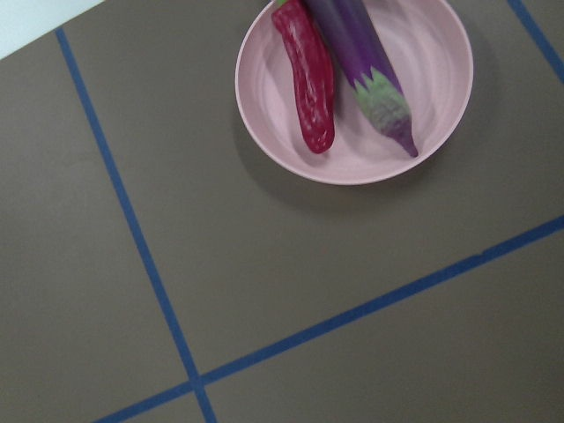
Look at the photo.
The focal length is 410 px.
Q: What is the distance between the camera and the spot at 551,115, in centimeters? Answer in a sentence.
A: Looking through the camera, the spot at 551,115 is about 34.4 cm away.
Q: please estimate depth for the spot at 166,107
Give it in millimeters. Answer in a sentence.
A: From where the picture was taken, the spot at 166,107 is about 411 mm away.
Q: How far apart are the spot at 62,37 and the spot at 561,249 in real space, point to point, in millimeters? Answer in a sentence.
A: The distance of the spot at 62,37 from the spot at 561,249 is about 528 mm.
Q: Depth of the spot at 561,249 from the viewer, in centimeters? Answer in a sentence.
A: The range from the camera to the spot at 561,249 is 32.8 cm.
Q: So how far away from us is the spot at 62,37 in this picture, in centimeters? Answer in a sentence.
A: The spot at 62,37 sits 44.4 cm from the camera.
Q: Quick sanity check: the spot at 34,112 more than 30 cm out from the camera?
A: yes
